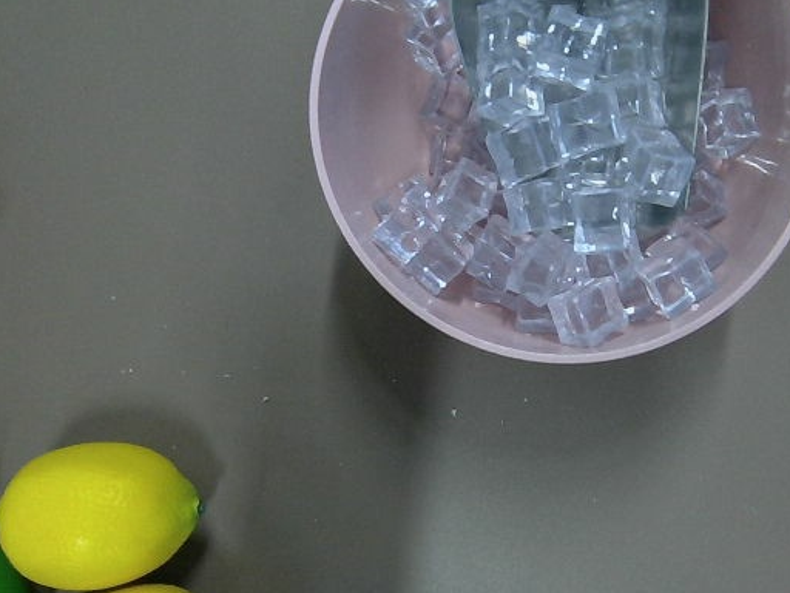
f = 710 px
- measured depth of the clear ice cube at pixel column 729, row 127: 31.2 cm
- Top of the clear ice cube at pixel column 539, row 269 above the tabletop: 7.8 cm
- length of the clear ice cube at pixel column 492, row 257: 3.2 cm
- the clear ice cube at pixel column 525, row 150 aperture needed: 2.5 cm
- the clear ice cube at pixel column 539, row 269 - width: 2.5 cm
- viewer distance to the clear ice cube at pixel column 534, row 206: 29.1 cm
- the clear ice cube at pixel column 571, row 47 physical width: 2.6 cm
